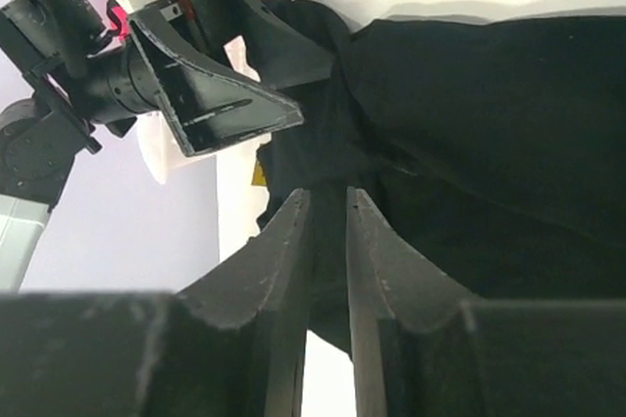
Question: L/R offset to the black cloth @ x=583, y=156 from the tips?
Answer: right 10.5 cm

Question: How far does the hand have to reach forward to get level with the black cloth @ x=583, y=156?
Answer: about 5.4 cm

